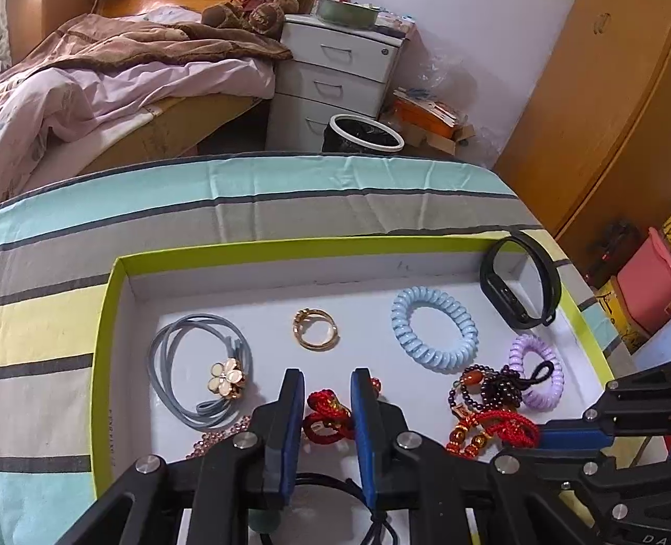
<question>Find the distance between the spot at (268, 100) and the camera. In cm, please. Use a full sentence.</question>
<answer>Looking through the camera, the spot at (268, 100) is about 109.2 cm away.</answer>
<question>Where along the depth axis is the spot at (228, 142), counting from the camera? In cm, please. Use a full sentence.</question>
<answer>Measured from the camera, the spot at (228, 142) is 118.3 cm away.</answer>
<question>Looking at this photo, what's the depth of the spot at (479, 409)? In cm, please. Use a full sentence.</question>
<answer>The spot at (479, 409) appears at a camera distance of 14.1 cm.</answer>
